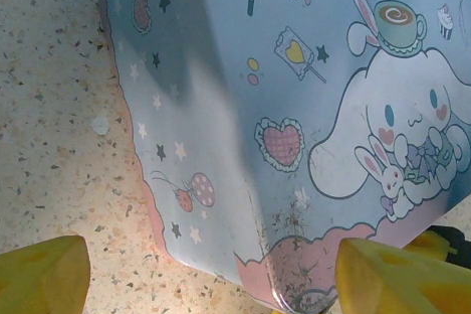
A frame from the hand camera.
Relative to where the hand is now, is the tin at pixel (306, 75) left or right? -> It's right for the tin at pixel (306, 75).
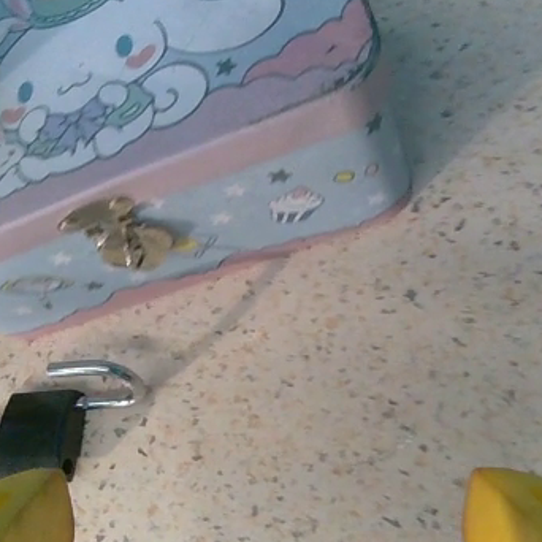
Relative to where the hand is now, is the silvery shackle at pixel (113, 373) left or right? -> It's left for the silvery shackle at pixel (113, 373).
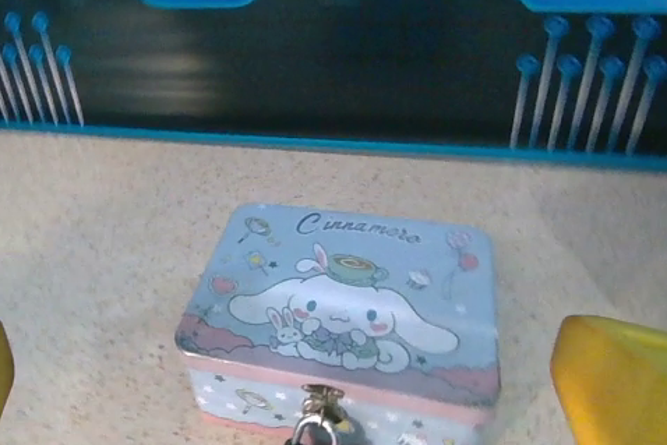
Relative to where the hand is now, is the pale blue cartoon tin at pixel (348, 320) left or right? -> It's right for the pale blue cartoon tin at pixel (348, 320).
